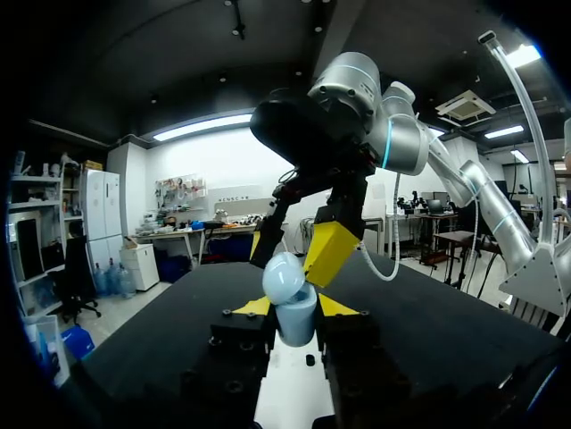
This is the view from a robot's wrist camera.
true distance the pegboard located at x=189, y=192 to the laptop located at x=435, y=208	164.2 in
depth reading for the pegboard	114.9 in
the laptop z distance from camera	95.0 in
